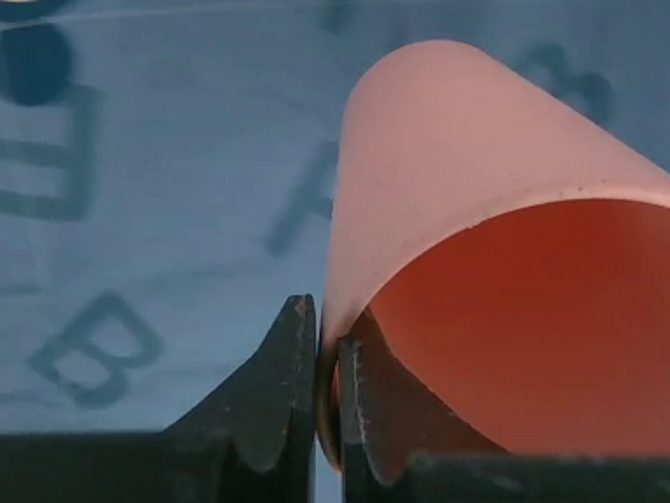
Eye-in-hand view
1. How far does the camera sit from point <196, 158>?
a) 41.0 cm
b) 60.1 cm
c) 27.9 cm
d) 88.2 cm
c) 27.9 cm
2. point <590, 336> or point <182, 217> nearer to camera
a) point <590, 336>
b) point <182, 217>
a) point <590, 336>
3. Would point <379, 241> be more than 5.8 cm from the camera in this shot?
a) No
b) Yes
b) Yes
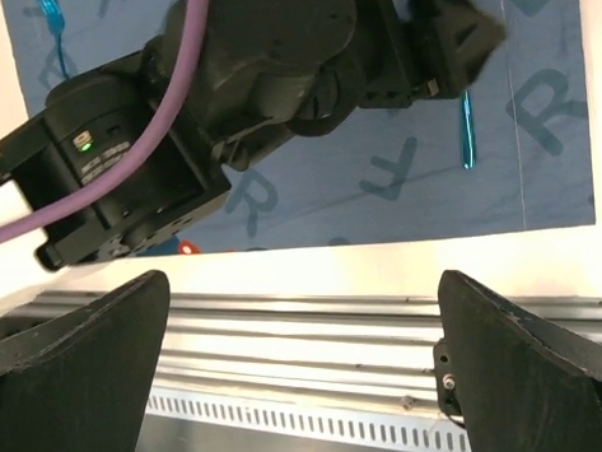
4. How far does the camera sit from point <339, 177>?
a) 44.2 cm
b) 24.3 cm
a) 44.2 cm
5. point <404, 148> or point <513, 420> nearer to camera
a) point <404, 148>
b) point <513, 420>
b) point <513, 420>
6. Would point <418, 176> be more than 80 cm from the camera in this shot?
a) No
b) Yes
a) No
